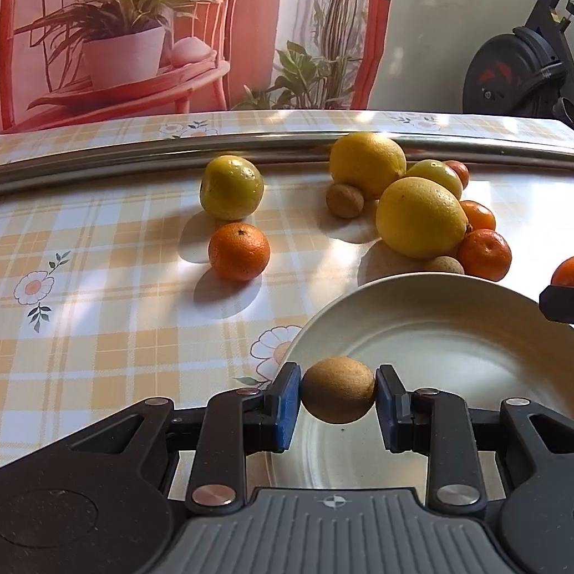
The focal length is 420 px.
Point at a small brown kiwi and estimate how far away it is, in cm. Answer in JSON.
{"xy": [338, 389], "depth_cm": 13.5}
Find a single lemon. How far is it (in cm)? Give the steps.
Pixel: (231, 187)
Opposite edges: (200, 182), (262, 195)
Apparent span = sqrt((262 - 200)**2 + (195 - 182)**2) = 63 px
True span ~ 4.4 cm
Distance from the camera = focal length * true span / apparent span = 420 * 4.4 / 63 = 29.3 cm
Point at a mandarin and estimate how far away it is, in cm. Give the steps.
Pixel: (239, 252)
Opposite edges: (208, 252), (270, 252)
Apparent span = 270 - 208 = 62 px
True span ~ 3.8 cm
Distance from the camera = focal length * true span / apparent span = 420 * 3.8 / 62 = 25.7 cm
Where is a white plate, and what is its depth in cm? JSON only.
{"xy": [482, 344], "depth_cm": 23.6}
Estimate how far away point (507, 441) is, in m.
0.08
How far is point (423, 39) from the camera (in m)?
1.33
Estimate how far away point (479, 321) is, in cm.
24.1
